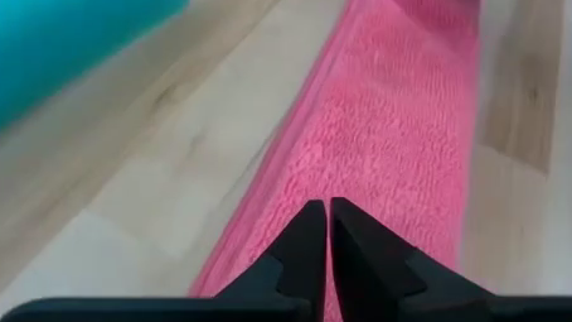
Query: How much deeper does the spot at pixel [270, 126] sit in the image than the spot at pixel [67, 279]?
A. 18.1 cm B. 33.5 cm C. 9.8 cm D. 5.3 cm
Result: D
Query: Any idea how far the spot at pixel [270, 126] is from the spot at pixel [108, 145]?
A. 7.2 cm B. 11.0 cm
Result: A
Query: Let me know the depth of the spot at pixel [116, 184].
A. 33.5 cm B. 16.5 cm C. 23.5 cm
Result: B
